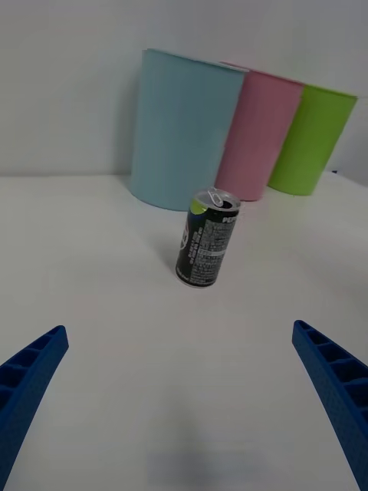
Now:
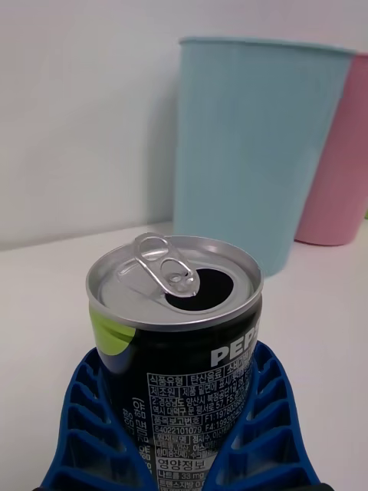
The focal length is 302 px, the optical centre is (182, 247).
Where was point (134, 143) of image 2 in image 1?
[110, 112]
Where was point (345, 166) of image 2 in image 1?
[250, 145]
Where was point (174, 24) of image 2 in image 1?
[143, 34]
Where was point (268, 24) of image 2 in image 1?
[210, 43]
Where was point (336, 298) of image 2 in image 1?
hidden
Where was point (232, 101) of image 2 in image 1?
[172, 91]
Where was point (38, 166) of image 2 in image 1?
[41, 119]
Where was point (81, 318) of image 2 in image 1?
[67, 216]
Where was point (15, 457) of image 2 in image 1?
[35, 261]
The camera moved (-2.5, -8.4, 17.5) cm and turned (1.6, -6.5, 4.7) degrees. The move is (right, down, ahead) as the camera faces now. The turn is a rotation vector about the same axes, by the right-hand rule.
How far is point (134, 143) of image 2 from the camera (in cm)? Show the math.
Match in image 1: (110, 112)
Lens distortion: small
Without the rotation = (110, 112) rotated by (-1.6, 6.5, -4.7) degrees = (136, 130)
Shift in y = 130 - 143 = -13 px
Pixels from centre = 130 - 247 = -117 px
Depth = (focal length · move down - pixels from centre · move ahead) / shift = (302 · (-8.4) - (-117) · 17.5) / (-13) = (-2536.8 - (-2047.5)) / (-13) = -489.3 / (-13) = 37.6 cm
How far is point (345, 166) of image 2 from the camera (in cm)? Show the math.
Match in image 1: (250, 145)
Lens distortion: small
Without the rotation = (250, 145) rotated by (-1.6, 6.5, -4.7) degrees = (278, 145)
Shift in x = 278 - 345 = -67 px
Pixels from centre = 278 - 182 = 96 px
Depth = (focal length · move right - pixels from centre · move ahead) / shift = (302 · (-2.5) - 96 · 17.5) / (-67) = (-755 - 1680) / (-67) = -2435 / (-67) = 36.3 cm
